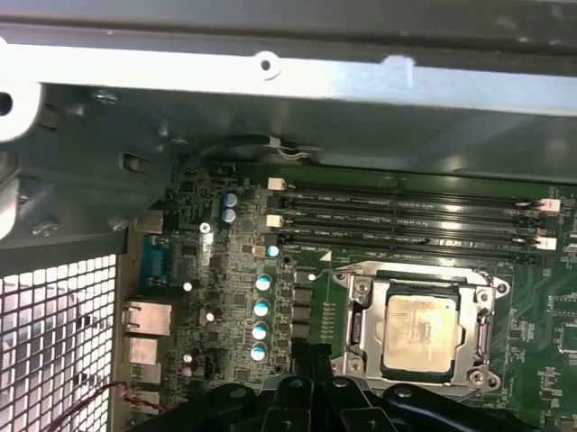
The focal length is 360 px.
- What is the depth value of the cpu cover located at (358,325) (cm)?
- 20.6 cm.
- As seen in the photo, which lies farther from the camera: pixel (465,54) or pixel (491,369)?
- Pixel (491,369).
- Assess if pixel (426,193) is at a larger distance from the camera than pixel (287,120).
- Yep.
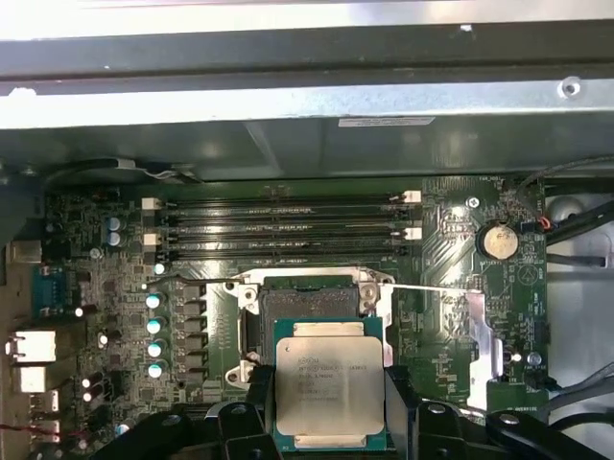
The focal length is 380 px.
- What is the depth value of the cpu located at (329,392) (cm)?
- 15.0 cm.
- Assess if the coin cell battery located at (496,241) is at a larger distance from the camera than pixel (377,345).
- Yep.
